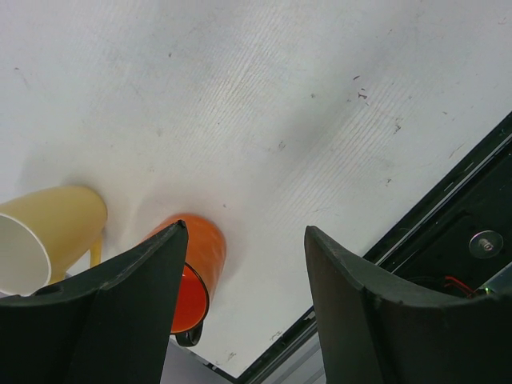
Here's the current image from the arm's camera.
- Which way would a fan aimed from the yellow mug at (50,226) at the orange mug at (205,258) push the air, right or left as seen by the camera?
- right
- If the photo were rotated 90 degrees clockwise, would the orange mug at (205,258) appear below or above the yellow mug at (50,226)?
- below
